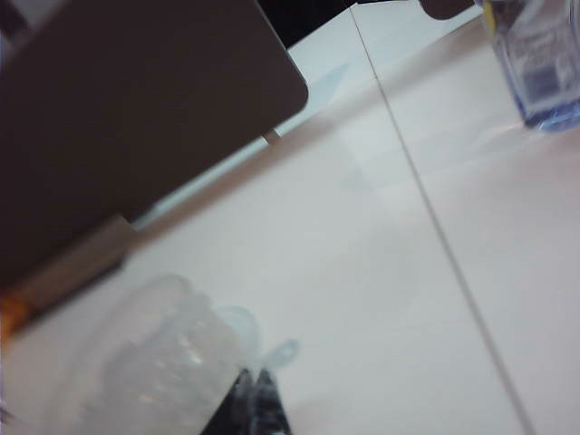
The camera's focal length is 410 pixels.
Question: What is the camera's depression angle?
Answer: About 26°.

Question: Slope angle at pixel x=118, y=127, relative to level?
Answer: About 90°.

